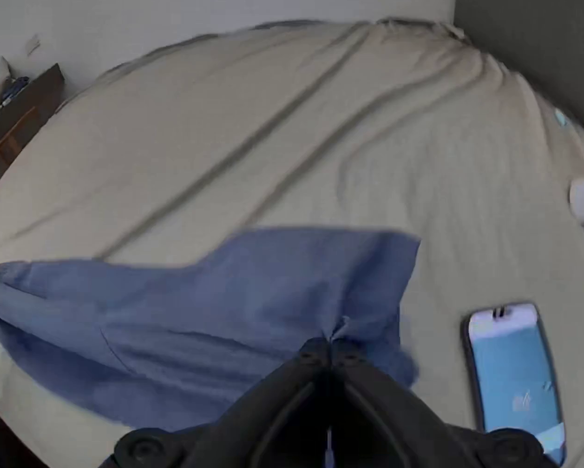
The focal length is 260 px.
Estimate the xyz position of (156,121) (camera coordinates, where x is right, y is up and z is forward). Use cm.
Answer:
(-29.0, 23.1, 48.2)

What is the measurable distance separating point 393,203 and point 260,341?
190 mm

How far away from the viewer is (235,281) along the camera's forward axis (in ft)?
0.70

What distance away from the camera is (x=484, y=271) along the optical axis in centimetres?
20.1

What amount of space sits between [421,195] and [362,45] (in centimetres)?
63.8

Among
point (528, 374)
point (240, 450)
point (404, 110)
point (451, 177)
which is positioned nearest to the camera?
point (240, 450)

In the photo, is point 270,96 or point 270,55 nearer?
point 270,96

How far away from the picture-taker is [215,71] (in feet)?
2.04

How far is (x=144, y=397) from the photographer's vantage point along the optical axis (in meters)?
0.17

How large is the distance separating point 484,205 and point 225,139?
1.197ft

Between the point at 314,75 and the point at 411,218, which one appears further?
the point at 314,75

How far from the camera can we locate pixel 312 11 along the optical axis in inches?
36.32

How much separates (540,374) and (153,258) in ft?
1.26

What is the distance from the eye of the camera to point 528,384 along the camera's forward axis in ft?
0.42

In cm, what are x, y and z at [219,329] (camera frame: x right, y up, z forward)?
(-5.8, -7.3, 19.5)

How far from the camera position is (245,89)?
0.50 meters

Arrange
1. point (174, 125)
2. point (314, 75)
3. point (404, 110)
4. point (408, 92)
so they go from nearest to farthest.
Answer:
point (404, 110), point (408, 92), point (174, 125), point (314, 75)

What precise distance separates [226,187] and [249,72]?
0.42 metres

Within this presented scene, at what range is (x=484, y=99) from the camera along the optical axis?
387mm

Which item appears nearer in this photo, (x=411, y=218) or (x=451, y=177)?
(x=411, y=218)

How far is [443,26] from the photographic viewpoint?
791 millimetres

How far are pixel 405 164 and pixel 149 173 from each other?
0.36 metres

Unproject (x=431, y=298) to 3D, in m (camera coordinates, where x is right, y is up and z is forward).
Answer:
(0.117, -0.056, 0.198)
